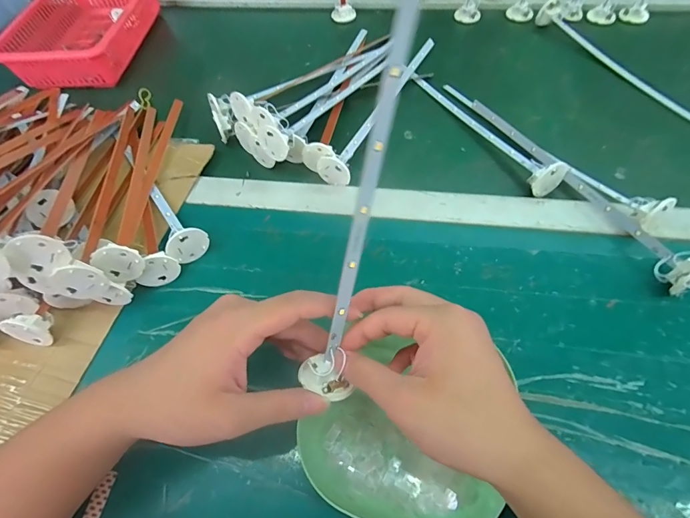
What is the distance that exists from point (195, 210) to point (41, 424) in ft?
0.768

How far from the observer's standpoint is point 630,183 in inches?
15.70

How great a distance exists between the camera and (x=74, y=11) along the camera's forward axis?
0.632 meters

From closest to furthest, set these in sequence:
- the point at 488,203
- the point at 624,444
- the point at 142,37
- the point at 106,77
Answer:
the point at 624,444, the point at 488,203, the point at 106,77, the point at 142,37

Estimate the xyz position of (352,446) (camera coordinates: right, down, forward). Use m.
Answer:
(0.006, 0.135, 0.269)

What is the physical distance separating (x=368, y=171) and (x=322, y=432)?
192 millimetres

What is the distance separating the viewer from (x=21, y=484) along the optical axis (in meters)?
0.208

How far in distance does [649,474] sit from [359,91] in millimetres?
470

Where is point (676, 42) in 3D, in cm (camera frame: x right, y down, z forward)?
(49.0, -32.0, 55.3)

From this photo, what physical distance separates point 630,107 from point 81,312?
64.1 cm

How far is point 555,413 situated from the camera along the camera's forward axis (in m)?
0.275

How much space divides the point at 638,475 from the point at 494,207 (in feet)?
0.782

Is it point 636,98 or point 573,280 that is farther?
point 636,98

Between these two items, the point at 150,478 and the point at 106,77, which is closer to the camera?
the point at 150,478

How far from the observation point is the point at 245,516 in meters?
0.259

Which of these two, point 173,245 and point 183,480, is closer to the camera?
point 183,480

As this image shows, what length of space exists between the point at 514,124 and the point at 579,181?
0.122 metres

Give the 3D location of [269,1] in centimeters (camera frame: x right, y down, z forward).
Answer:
(-13.1, -44.9, 65.1)

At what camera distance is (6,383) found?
12.51 inches

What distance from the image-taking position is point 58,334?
0.333 metres

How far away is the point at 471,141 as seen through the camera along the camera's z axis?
17.24 inches

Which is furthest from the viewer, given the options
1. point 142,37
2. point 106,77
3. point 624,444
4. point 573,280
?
point 142,37

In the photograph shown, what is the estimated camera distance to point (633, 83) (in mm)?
475
